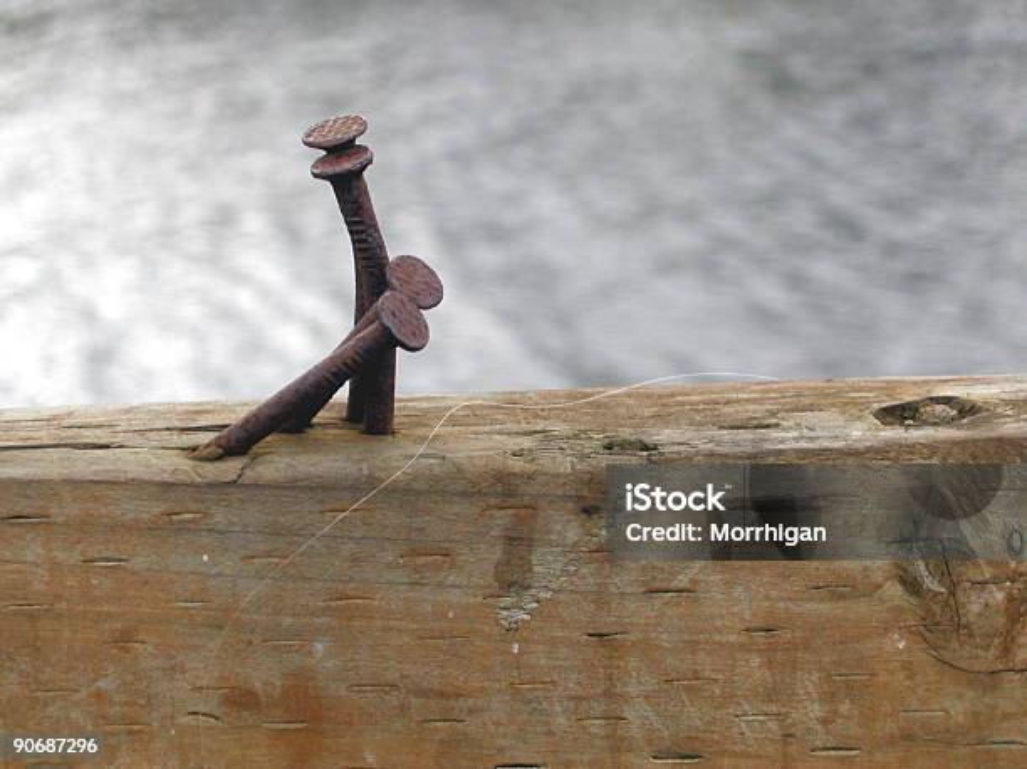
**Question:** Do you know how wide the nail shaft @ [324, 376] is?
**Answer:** 5 millimetres

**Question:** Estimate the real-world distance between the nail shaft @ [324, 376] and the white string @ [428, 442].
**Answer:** 19 millimetres

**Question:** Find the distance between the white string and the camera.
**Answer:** 345 millimetres

